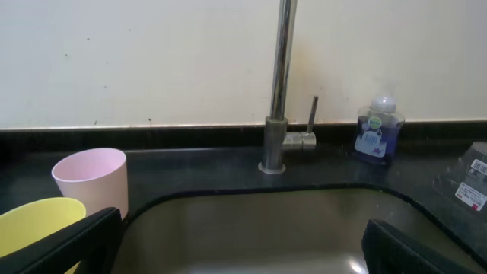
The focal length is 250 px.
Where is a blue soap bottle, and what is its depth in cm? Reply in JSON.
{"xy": [381, 121], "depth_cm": 45.1}
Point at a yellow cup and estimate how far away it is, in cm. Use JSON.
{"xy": [33, 221], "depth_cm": 23.5}
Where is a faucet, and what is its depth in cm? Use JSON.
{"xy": [281, 141], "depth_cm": 40.7}
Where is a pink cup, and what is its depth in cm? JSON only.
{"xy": [90, 172], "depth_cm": 31.9}
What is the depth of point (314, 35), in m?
0.461
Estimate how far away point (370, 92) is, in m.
0.522
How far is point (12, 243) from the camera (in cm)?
22.3
